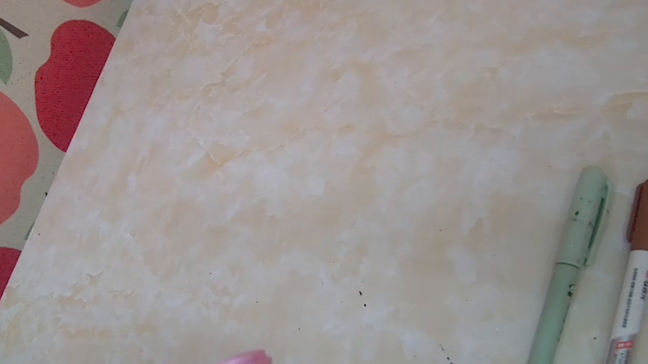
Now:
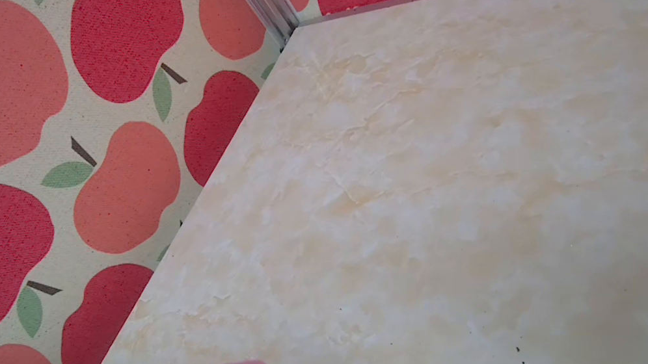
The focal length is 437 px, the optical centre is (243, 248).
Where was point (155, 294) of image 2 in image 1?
[25, 278]
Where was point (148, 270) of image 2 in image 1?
[15, 252]
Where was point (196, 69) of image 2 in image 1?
[38, 19]
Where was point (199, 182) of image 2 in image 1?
[60, 149]
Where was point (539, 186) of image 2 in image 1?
[373, 137]
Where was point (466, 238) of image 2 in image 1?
[315, 192]
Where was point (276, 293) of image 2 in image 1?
[148, 264]
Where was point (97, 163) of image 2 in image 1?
out of view
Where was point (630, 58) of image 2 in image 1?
[442, 10]
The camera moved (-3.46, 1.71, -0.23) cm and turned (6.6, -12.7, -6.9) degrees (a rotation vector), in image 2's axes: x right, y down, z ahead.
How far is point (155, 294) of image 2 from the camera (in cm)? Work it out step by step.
Match in image 1: (25, 278)
Lens distortion: small
With the camera's turn undone = (25, 278) rotated by (-6.6, 12.7, 6.9) degrees = (129, 306)
Parallax in x = 129 - 155 = -26 px
Pixels from centre = 129 - 243 = -114 px
Depth = (focal length * move right - pixels from centre * move ahead) / parallax = (437 * (-3.46) - (-114) * (-0.23)) / (-26) = (-1512.02 - 26.22) / (-26) = -1538.24 / (-26) = 59.2 cm
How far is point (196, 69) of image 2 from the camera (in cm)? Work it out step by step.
Match in image 1: (38, 19)
Lens distortion: small, but non-square pixels can throw off triangulation
Estimated depth ~ 66.9 cm
